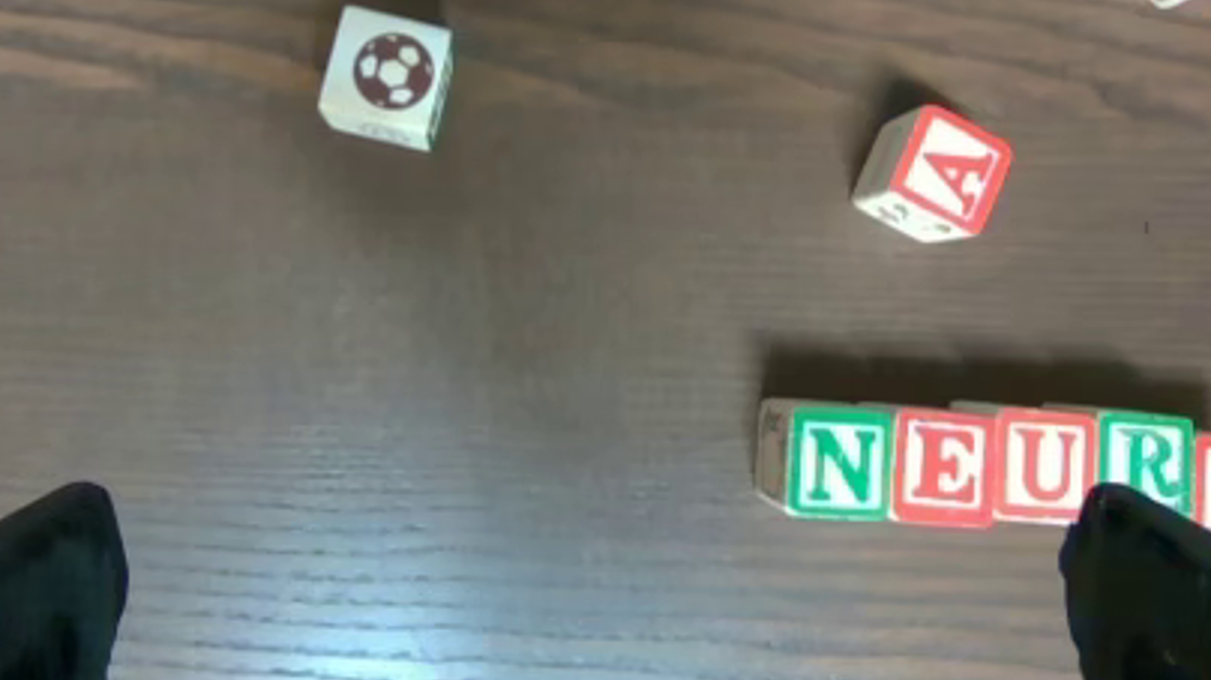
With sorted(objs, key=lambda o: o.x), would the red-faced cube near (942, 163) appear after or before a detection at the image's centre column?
after
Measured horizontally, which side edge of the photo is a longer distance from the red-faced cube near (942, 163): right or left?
left
